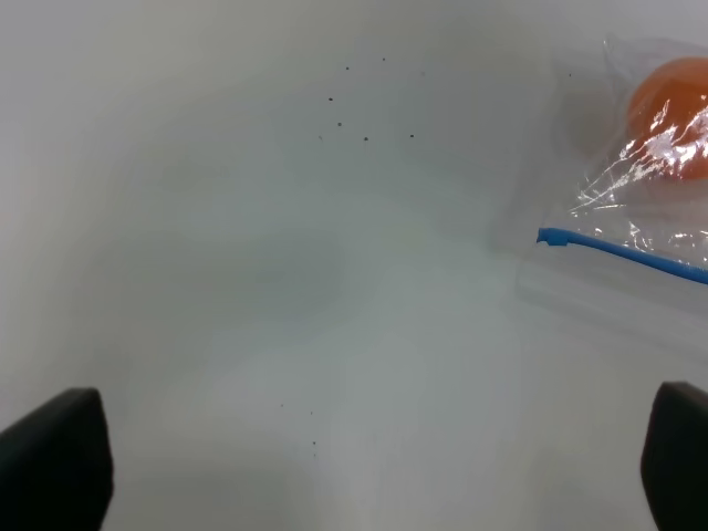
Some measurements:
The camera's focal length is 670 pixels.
Q: So how far away from us is pixel (450,300) in this picture?
A: 0.425 metres
Q: What distance is pixel (173,250) from the camera at?
A: 0.431 metres
Q: Roughly how far is pixel (450,300) from pixel (87,262) in the actual scene?
A: 0.230 metres
Q: Along the viewing direction, how far away is pixel (158,219)?
A: 0.439 metres
Q: How far does pixel (413,59) lie from the point of view of this shot?
A: 0.495 metres
